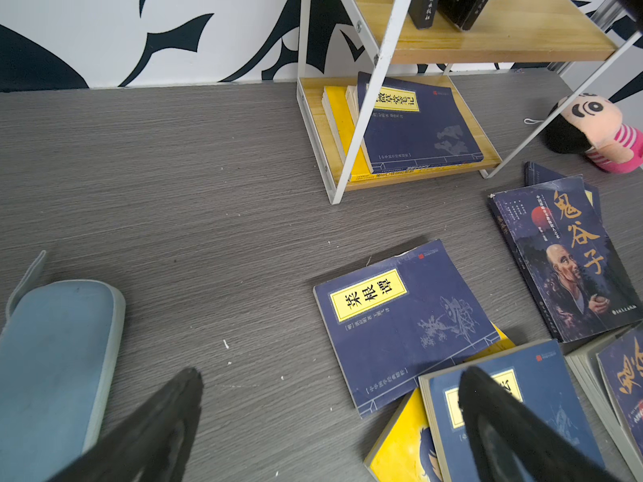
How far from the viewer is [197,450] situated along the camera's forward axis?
0.253 m

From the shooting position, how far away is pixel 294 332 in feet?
1.007

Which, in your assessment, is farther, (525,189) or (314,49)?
(314,49)

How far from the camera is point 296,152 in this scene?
407 millimetres

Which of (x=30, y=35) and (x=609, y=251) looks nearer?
(x=30, y=35)

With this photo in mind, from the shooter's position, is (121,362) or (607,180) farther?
(607,180)

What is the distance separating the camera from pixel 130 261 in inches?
12.05

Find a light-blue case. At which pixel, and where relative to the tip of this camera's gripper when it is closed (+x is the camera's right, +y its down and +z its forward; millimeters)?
[46,366], offset (-221, 46, 130)

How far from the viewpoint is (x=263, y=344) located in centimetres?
29.6

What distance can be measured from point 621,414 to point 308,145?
50.4 cm

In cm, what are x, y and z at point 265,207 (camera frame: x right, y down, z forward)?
(-7.4, -4.2, 36.1)

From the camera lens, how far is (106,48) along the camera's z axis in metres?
0.384

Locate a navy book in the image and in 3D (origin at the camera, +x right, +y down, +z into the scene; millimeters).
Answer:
(417, 125), at (140, -159, 384)

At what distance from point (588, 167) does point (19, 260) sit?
0.890 metres

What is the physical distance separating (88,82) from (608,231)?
0.881 m

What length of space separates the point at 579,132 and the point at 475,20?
0.417 metres

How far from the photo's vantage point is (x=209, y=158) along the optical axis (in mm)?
377

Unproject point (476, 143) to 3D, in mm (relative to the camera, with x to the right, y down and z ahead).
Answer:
(233, -138, 395)

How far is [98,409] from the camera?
232mm
